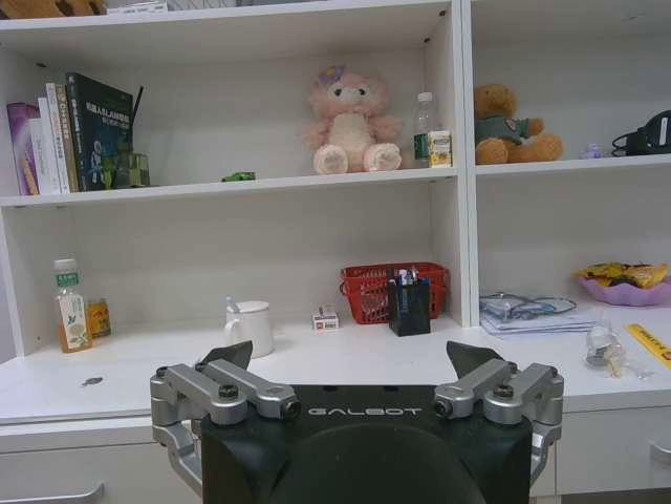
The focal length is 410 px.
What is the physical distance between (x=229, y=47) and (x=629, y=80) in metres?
1.03

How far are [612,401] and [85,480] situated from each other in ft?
2.43

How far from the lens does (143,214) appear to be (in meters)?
1.10

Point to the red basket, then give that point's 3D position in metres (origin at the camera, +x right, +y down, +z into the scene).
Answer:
[380,293], at (0.115, 0.086, 0.944)

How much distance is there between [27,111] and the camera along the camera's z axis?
88.9 cm

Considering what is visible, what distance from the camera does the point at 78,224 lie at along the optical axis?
3.600 ft

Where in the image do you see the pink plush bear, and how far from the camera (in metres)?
[346, 123], 0.948 metres

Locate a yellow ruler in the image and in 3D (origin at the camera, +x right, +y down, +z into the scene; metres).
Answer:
[647,342], at (0.564, 0.154, 0.723)

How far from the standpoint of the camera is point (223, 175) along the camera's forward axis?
1.08 metres

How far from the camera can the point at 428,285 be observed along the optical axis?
0.86 meters

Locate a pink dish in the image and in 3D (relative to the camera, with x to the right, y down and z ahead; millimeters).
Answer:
(627, 286), at (685, 70, 937)

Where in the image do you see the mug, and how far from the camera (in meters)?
(251, 327), 0.785 meters

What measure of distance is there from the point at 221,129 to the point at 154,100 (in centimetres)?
18.8

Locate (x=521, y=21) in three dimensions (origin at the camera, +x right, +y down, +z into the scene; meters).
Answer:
(0.439, -0.537, 0.931)

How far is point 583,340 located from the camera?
76.6 cm

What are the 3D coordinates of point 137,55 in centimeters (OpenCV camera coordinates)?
(-45.9, -48.0, 97.3)

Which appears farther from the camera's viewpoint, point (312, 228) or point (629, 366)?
point (312, 228)

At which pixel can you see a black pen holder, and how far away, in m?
(409,309), 0.859 m

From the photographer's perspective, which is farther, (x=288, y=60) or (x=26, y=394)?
(x=288, y=60)

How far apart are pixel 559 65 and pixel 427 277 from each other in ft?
2.30

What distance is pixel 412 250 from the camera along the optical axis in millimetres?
1116

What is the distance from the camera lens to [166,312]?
1128 millimetres
